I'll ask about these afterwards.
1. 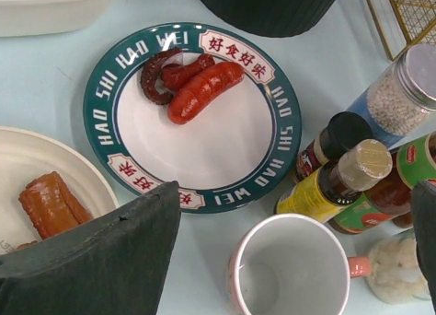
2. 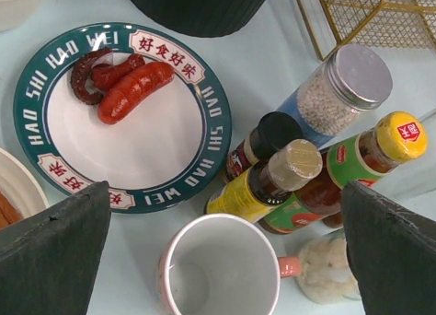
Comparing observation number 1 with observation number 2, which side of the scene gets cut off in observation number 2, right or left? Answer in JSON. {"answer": "left"}
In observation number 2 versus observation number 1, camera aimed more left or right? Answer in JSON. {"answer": "right"}
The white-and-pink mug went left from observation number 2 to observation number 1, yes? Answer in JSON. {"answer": "no"}
